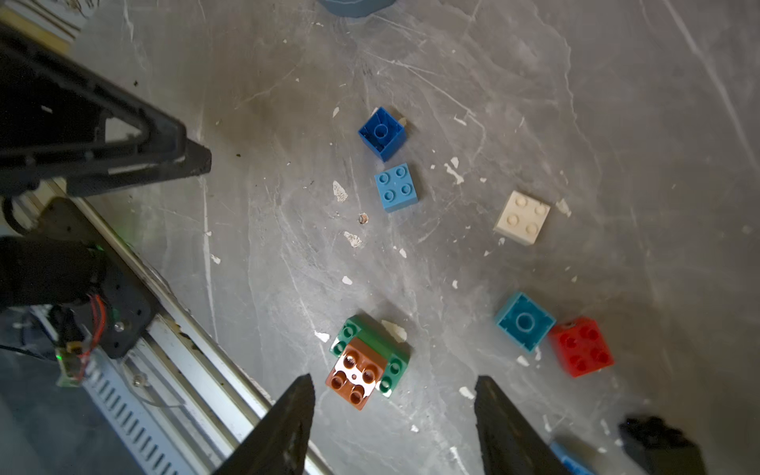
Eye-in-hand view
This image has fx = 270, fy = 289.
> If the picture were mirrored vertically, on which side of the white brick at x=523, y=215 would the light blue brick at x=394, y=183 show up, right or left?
left
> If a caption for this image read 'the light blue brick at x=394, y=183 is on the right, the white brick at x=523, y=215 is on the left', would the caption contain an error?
yes
